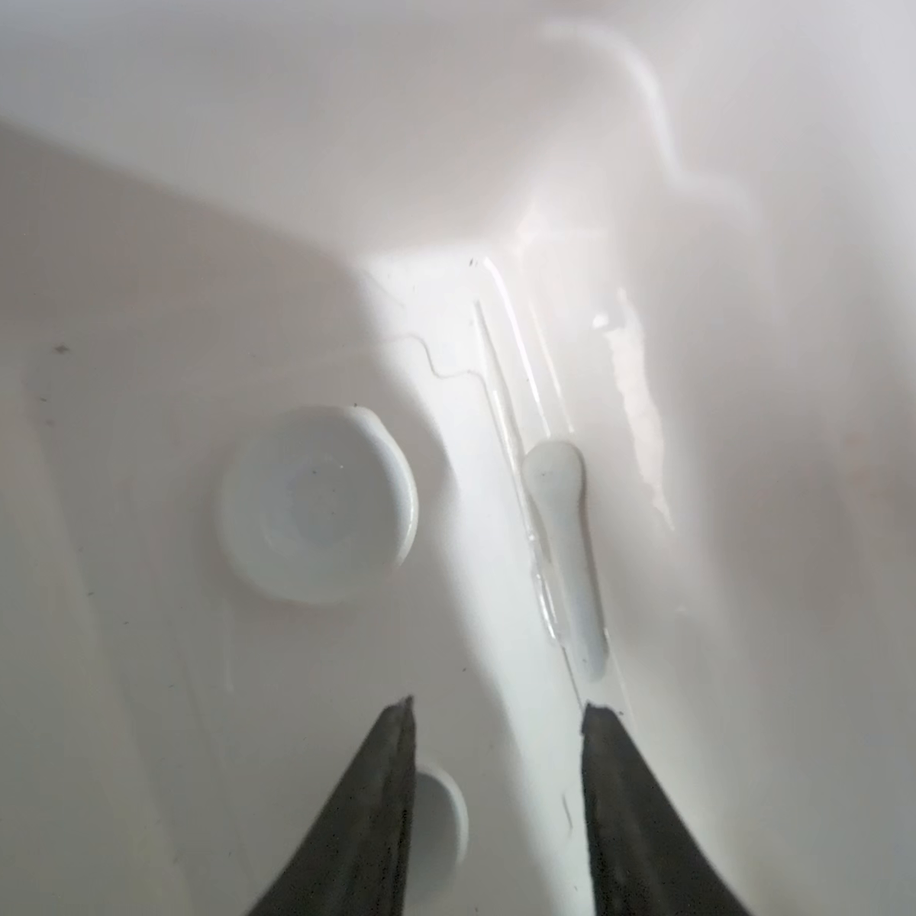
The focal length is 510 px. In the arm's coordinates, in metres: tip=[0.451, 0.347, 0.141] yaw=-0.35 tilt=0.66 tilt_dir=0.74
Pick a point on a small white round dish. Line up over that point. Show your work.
Small white round dish: at (287, 551)
Going straight down, the gripper lands at: (392, 610)
Offset right in the image ≈ -0.041 m
Offset up in the image ≈ 0.024 m
Image right, in the arm's axes = (cos(yaw), sin(yaw)) = (cos(-0.35), sin(-0.35)) = (0.939, -0.343)
Image up, in the arm's axes = (-sin(yaw), cos(yaw)) = (0.343, 0.939)
Move = offset right × image right + offset up × image up = -0.041 × (0.939, -0.343) + 0.024 × (0.343, 0.939) = (-0.030, 0.037) m
Target = tip + move = (0.451, 0.347) + (-0.030, 0.037) = (0.421, 0.384) m
Distance to move = √((-0.030)² + 0.037²) = 0.048 m
Already lined up (within 0.02 m)? 0.048 ≥ 0.02, so no
